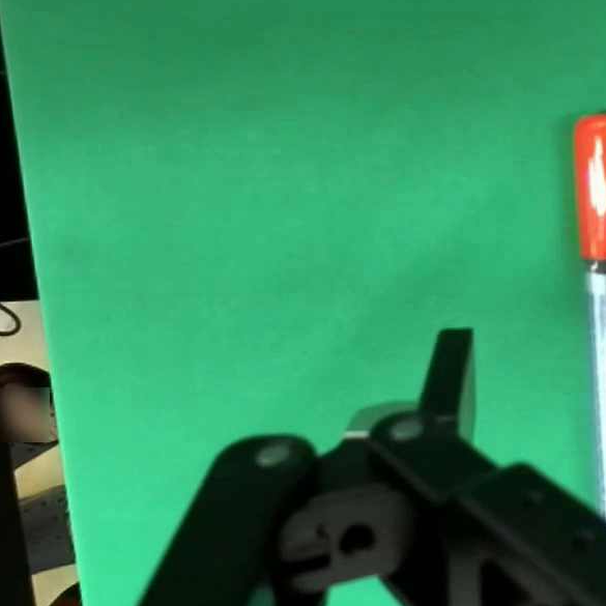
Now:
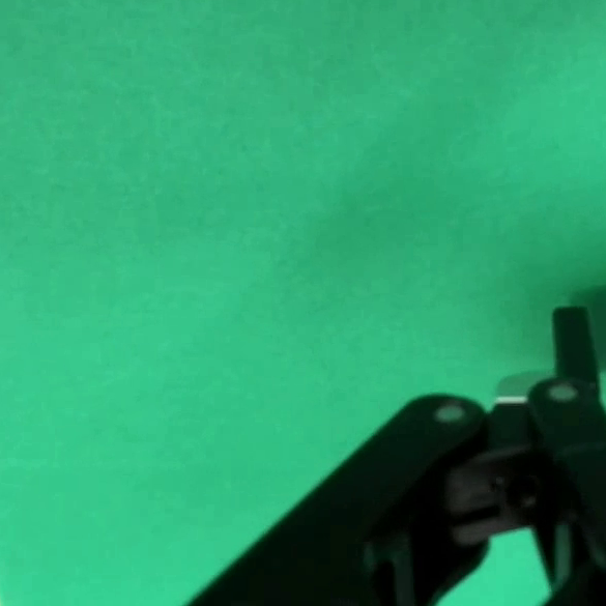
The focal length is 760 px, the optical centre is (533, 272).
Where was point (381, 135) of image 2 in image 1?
[384, 293]
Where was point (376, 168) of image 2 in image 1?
[380, 316]
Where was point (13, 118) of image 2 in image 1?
[141, 269]
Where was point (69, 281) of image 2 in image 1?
[165, 383]
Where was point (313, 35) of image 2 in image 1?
[340, 223]
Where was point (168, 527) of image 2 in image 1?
hidden
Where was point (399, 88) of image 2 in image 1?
[398, 261]
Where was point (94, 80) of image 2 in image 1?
[195, 247]
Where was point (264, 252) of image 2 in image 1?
[299, 371]
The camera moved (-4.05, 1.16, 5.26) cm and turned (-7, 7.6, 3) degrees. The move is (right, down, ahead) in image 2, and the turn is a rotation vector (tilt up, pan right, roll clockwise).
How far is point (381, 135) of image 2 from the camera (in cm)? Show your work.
Match in image 1: (384, 293)
Lens distortion: small
With the camera's turn undone = (384, 293) rotated by (7, -7.6, -3) degrees = (274, 210)
Parallax in x = 274 - 381 = -107 px
Pixels from centre = 274 - 533 = -259 px
Depth = (focal length * move right - pixels from centre * move ahead) / parallax = (760 * (-4.05) - (-259) * 5.26) / (-107) = (-3078 - (-1362.34)) / (-107) = -1715.66 / (-107) = 16.0 cm
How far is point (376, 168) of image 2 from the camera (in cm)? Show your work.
Match in image 1: (380, 316)
Lens distortion: small
With the camera's turn undone = (380, 316) rotated by (7, -7.6, -3) degrees = (272, 234)
Parallax in x = 272 - 376 = -104 px
Pixels from centre = 272 - 533 = -261 px
Depth = (focal length * move right - pixels from centre * move ahead) / parallax = (760 * (-4.05) - (-261) * 5.26) / (-104) = (-3078 - (-1372.86)) / (-104) = -1705.14 / (-104) = 16.4 cm
